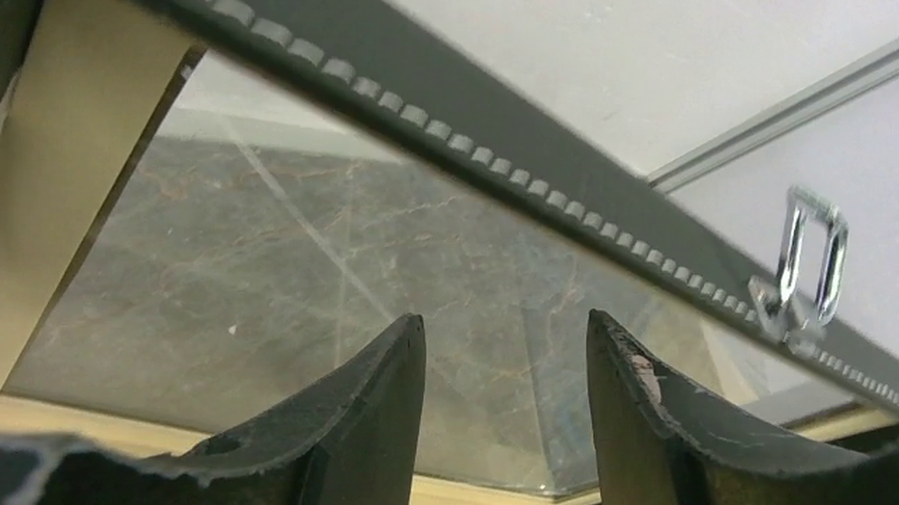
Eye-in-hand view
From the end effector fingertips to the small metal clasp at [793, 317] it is 0.074 metres.
